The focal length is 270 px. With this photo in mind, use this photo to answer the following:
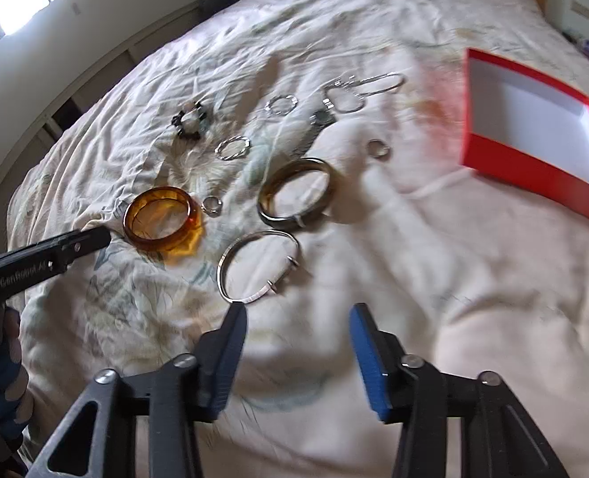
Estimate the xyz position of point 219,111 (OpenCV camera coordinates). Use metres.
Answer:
(-0.097, -0.165, 0.320)

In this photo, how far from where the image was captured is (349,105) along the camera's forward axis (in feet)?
0.933

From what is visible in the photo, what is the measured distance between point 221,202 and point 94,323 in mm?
158

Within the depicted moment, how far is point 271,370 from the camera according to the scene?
0.145 metres

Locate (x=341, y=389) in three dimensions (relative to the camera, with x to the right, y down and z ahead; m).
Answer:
(0.028, 0.090, 0.144)

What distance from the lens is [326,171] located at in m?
0.229

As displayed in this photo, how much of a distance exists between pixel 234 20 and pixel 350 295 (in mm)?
1013

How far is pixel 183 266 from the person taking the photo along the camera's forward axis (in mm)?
221

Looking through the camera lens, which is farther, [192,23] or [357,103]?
[192,23]

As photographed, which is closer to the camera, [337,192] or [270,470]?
[270,470]

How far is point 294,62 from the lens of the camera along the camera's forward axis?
0.354 m

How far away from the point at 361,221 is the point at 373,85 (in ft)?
0.665

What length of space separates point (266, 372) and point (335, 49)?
44.6 centimetres

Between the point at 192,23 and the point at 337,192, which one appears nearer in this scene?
the point at 337,192

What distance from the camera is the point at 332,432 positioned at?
12.6 centimetres

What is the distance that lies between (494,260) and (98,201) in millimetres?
419

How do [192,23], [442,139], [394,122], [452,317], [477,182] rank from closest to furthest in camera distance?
[452,317] → [477,182] → [442,139] → [394,122] → [192,23]

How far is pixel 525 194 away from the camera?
176 millimetres

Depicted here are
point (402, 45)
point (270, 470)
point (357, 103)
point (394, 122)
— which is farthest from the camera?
point (402, 45)

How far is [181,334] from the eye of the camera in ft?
0.524

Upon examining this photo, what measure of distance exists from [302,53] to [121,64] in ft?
4.733

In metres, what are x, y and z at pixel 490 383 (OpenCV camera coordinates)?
(0.060, 0.044, 0.059)

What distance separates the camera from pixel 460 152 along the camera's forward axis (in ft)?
0.712
